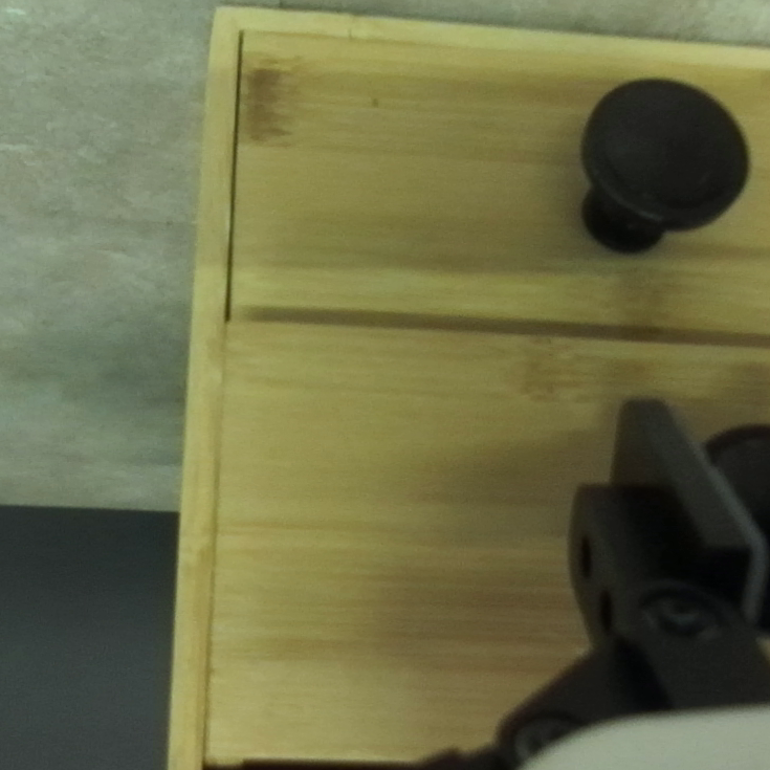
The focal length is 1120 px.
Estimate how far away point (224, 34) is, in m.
0.23
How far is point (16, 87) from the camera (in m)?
0.27
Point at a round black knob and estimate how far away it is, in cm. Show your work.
Pixel: (666, 143)
Endpoints: (584, 165), (748, 165)
Size in the image = 748 - 584 = 164 px
Real size ~ 3.0 cm
Depth = focal length * real size / size in the image = 1120 * 3.0 / 164 = 20.5 cm
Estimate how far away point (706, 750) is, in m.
0.08
